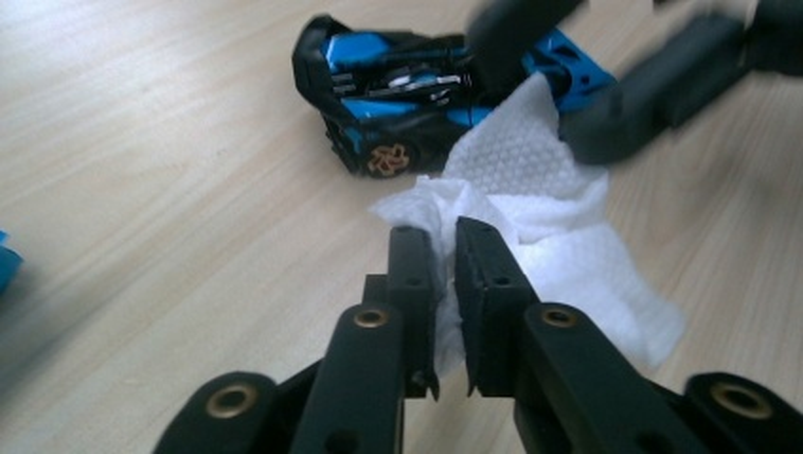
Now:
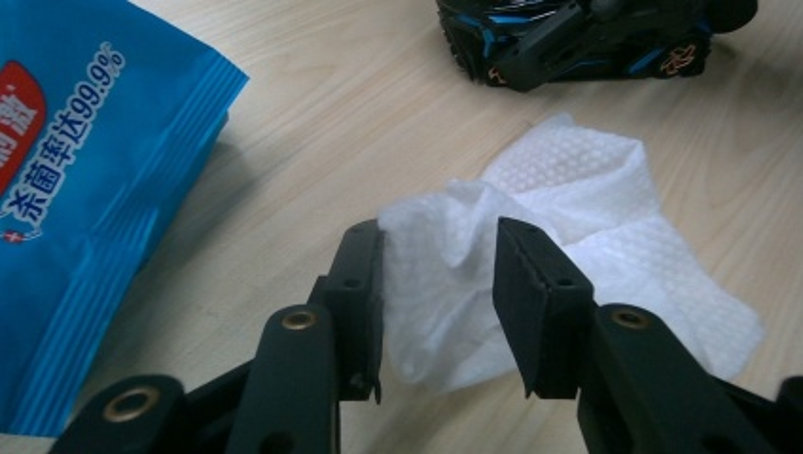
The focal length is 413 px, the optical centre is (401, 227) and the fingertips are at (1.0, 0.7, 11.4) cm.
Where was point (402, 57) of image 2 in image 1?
[271, 146]
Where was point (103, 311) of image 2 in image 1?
out of view
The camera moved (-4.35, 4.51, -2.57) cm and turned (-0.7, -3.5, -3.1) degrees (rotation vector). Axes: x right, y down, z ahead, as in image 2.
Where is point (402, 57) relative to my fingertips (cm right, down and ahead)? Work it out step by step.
In image 1: (271, 146)
Lens distortion: small
With the camera's turn undone = (271, 146) rotated by (0.7, 3.5, 3.1) degrees = (303, 136)
Parallax in x = 303 - 402 = -99 px
Pixels from centre = 303 - 401 = -98 px
Depth = (focal length * move right - pixels from centre * move ahead) / parallax = (413 * (-4.35) - (-98) * (-2.57)) / (-99) = (-1796.55 - 251.86) / (-99) = -2048.41 / (-99) = 20.7 cm
Right of the camera = (x - centre x) * depth / focal length = (402 - 401) * 20.7 / 413 = 0.1 cm
Down from the camera = (y - centre y) * depth / focal length = (57 - 227) * 20.7 / 413 = -8.5 cm
From the fingertips = (right, down, depth) - fingertips = (0.1, -8.5, 20.7) - (1.0, 0.7, 11.4) = (-0.9, -9.2, 9.3) cm
Between the fingers? no
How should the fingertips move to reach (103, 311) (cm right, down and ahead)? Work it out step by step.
In image 1: out of view, so can't triangulate
Depth: about 10.0 cm
Right of the camera = (x - centre x) * depth / focal length = (103 - 401) * 10.0 / 413 = -7.2 cm
Down from the camera = (y - centre y) * depth / focal length = (311 - 227) * 10.0 / 413 = 2.0 cm
From the fingertips = (right, down, depth) - fingertips = (-7.2, 2.0, 10.0) - (1.0, 0.7, 11.4) = (-8.2, 1.3, -1.4) cm
Between the fingers? no
